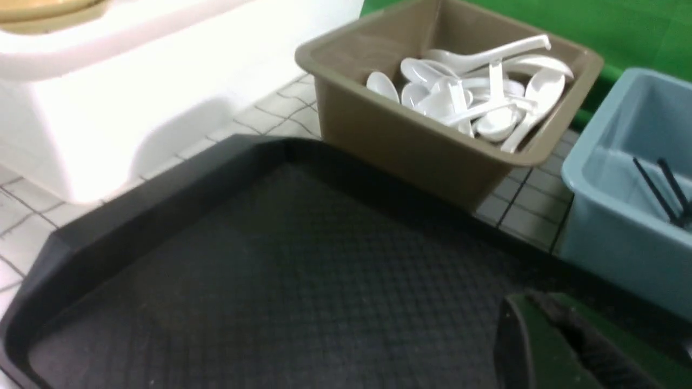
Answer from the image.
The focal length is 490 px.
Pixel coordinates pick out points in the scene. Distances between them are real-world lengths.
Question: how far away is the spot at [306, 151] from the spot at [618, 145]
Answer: 375 millimeters

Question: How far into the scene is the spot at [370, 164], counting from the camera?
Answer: 475 millimeters

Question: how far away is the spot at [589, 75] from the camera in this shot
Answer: 541 millimeters

